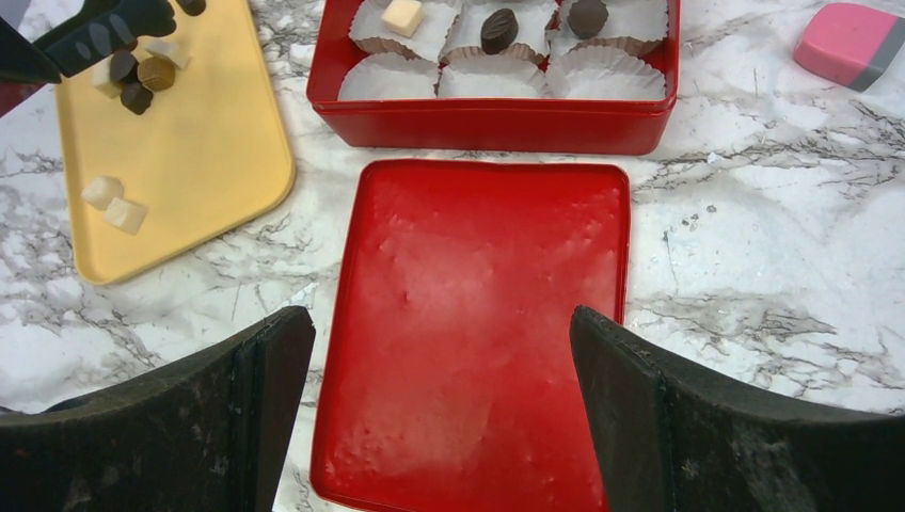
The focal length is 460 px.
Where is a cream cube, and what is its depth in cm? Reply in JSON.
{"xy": [124, 216], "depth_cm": 40.0}
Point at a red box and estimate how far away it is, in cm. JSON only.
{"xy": [501, 125], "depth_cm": 31.4}
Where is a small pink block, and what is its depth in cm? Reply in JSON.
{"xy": [853, 37], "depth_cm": 29.4}
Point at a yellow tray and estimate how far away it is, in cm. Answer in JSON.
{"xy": [196, 155], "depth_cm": 41.7}
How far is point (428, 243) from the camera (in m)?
0.35
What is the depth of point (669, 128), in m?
0.33
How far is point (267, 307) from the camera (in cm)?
36.7
